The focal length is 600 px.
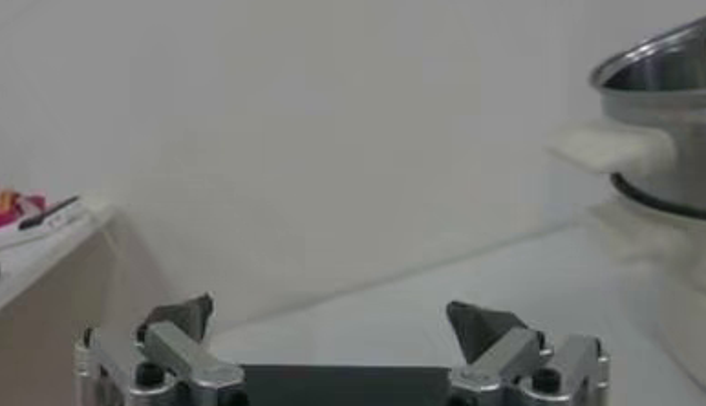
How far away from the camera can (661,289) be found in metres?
0.443

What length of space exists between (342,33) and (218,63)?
0.150 m

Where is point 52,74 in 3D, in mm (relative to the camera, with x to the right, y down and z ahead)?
(-368, -157, 699)

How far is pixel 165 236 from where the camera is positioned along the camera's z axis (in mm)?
752

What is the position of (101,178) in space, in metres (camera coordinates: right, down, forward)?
(-0.316, -0.031, 0.733)

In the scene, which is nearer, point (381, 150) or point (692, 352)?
point (692, 352)

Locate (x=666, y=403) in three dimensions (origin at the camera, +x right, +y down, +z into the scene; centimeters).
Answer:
(21.6, 13.7, 44.1)

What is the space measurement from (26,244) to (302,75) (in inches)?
14.38

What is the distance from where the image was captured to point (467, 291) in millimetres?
670

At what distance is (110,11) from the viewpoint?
678 mm

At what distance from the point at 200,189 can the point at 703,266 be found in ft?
1.770

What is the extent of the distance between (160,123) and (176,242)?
0.499 ft

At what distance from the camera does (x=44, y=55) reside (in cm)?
69.3

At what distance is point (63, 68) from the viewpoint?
697mm

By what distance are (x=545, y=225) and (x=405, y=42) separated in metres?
0.276

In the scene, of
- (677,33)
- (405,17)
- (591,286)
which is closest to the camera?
(677,33)

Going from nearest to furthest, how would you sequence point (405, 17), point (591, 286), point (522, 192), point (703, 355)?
point (703, 355)
point (591, 286)
point (405, 17)
point (522, 192)

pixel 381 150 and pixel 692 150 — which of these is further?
pixel 381 150

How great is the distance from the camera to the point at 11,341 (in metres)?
0.793

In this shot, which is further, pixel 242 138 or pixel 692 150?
pixel 242 138

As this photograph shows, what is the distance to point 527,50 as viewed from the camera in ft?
2.244

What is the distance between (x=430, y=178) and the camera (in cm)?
72.7

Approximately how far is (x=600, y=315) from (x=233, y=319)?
43.8cm
